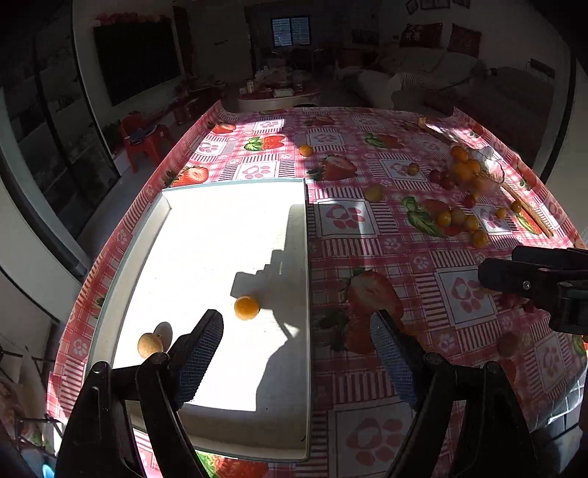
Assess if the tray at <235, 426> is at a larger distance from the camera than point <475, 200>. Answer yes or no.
no
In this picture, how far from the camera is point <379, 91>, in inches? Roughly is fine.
59 in
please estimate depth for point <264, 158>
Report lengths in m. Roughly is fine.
0.38 m
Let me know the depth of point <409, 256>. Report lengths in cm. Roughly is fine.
23 cm
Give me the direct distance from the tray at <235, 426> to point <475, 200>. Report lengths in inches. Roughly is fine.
16 in
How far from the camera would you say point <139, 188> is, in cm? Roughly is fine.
143 cm
